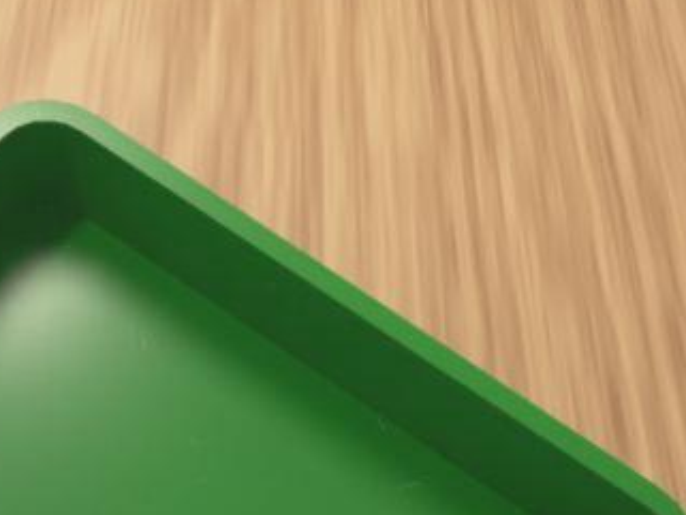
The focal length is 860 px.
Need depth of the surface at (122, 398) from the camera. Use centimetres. Approximately 18.4 centimetres.
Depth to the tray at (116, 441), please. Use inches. Approximately 7.1 inches.
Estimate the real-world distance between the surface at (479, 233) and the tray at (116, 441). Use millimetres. Approximately 110 millimetres.
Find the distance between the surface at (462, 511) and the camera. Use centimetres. Approximately 19.5 centimetres.
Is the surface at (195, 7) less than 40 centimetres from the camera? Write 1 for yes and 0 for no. 1
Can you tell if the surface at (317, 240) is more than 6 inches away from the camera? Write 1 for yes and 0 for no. 1
